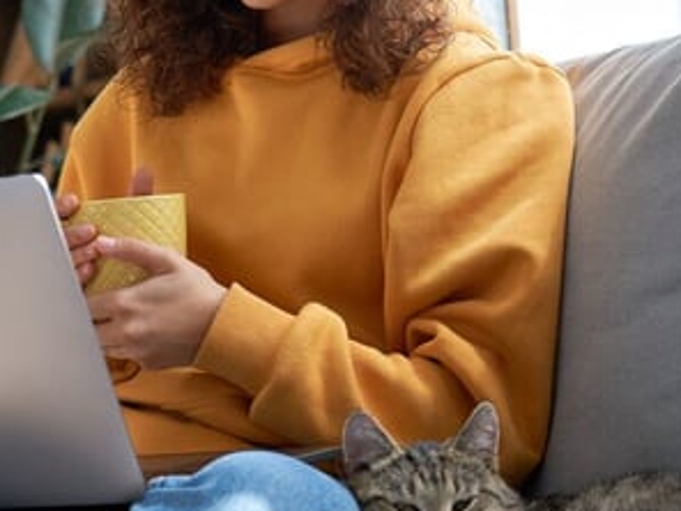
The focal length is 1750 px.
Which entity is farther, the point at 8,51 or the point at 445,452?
the point at 8,51

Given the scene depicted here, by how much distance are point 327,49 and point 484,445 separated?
48 centimetres

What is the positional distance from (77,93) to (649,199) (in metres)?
2.48

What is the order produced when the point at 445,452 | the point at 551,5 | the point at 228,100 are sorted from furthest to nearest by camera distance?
the point at 551,5 > the point at 228,100 > the point at 445,452

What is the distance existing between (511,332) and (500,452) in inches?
4.3

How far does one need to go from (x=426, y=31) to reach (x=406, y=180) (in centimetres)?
20

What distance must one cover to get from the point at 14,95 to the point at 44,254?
99.1 inches

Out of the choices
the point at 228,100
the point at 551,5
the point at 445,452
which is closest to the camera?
the point at 445,452

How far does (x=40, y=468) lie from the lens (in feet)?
4.29

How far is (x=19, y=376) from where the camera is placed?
125 cm

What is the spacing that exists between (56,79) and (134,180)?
2.12 meters

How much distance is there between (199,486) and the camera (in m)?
1.31

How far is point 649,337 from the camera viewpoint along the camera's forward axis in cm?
156

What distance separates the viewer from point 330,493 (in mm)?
1389

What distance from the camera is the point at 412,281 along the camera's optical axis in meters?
1.61

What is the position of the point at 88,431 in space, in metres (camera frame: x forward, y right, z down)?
(1.25, -0.18, 0.13)

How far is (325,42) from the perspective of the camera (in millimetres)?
1795

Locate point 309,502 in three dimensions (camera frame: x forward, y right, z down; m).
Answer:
(1.35, -0.02, 0.19)

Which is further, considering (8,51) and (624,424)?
(8,51)

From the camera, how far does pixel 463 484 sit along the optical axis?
4.88ft

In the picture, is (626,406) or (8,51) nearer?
(626,406)

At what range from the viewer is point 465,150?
1648 mm

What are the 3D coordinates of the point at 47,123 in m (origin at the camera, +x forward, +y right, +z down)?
(4.20, -0.71, -0.32)
